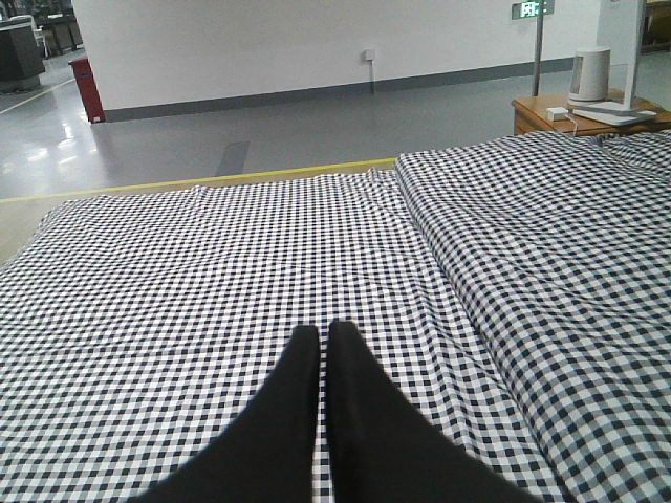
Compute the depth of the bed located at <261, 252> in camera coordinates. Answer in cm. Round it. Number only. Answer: 112
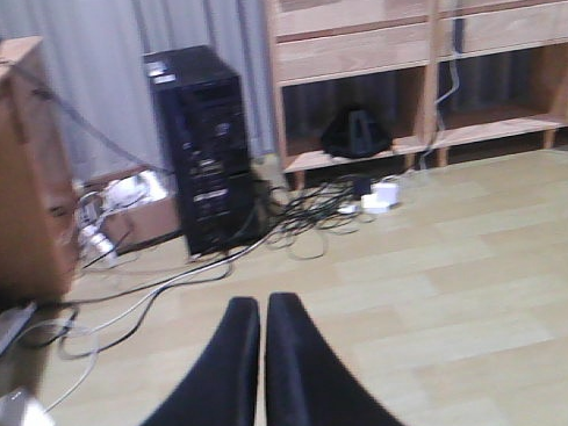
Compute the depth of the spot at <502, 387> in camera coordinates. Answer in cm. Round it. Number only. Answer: 132
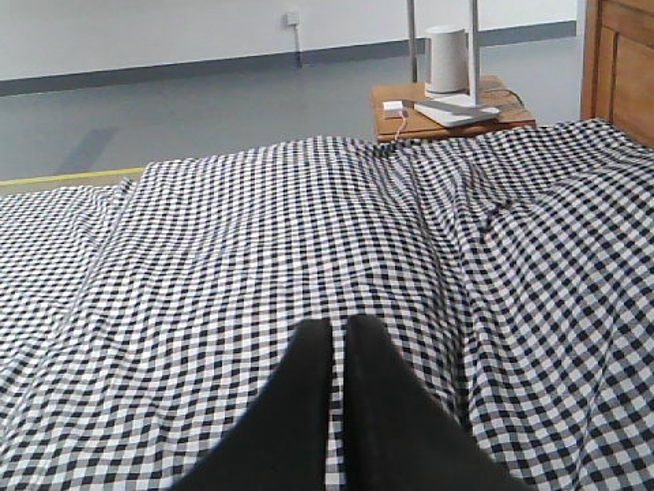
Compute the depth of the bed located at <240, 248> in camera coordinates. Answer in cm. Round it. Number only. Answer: 103
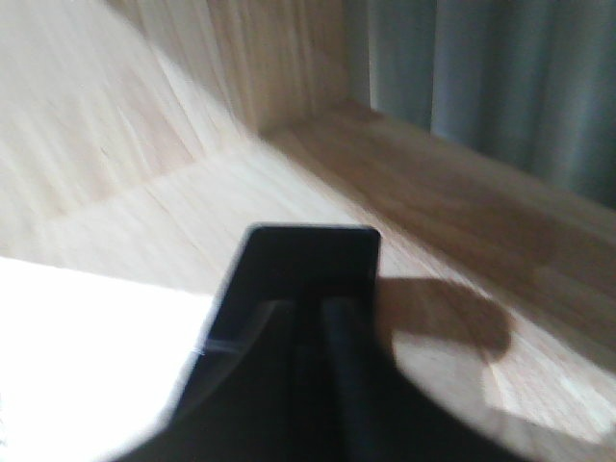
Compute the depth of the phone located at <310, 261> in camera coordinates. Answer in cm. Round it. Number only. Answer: 21
